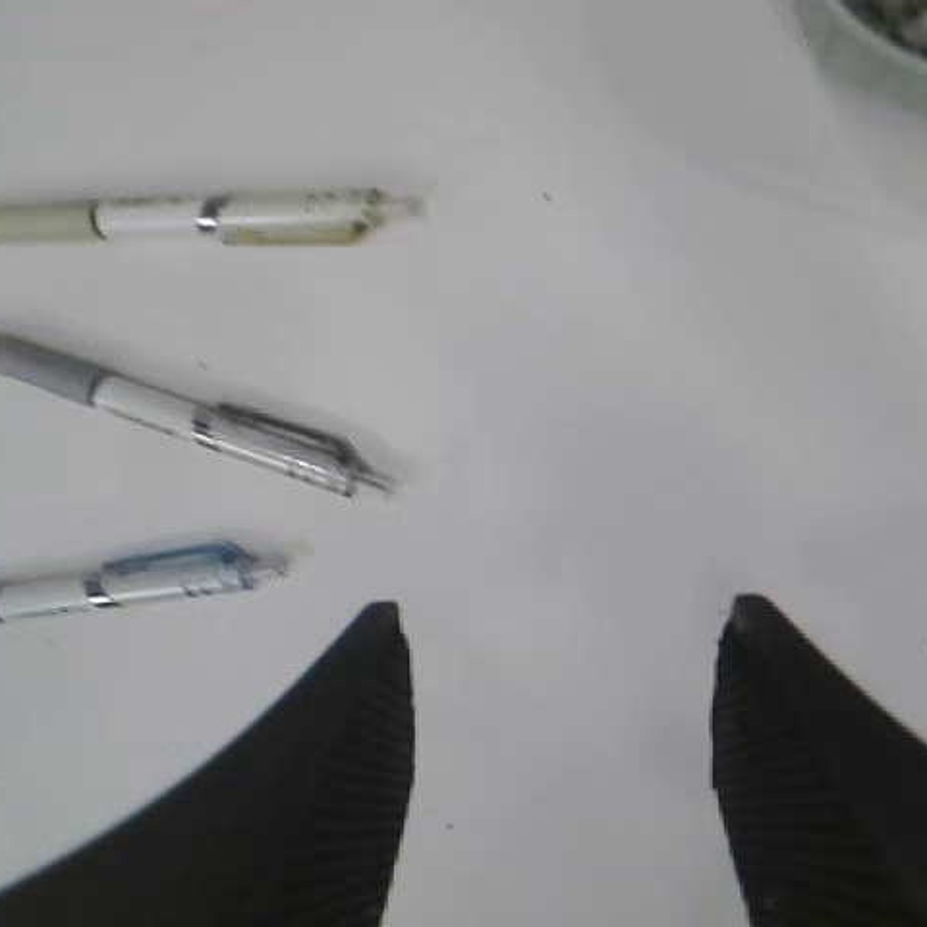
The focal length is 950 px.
the grey pen at 319,458 left-right relation to gripper ... left
range to the grey pen at 319,458 (cm) ... 28.3
